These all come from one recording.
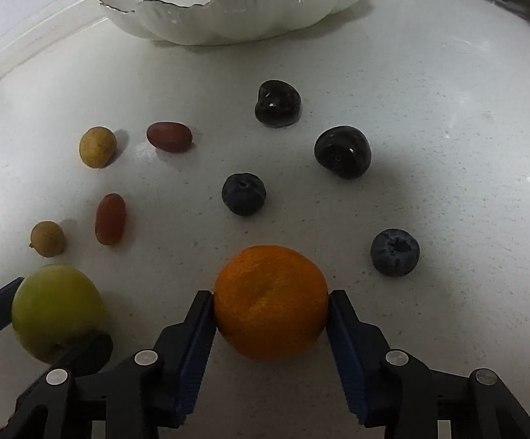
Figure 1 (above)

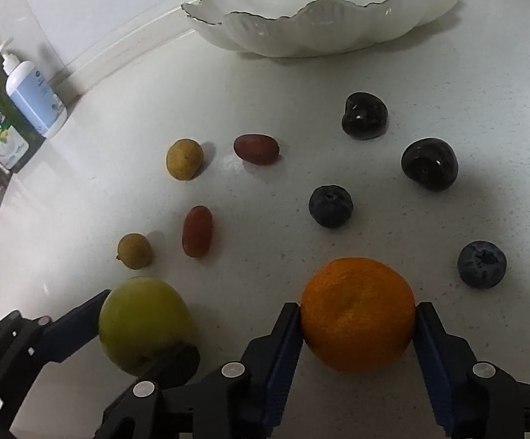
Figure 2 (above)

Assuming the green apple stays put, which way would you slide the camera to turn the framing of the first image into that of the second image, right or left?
Left.
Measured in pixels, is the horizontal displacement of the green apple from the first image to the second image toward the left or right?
Right.
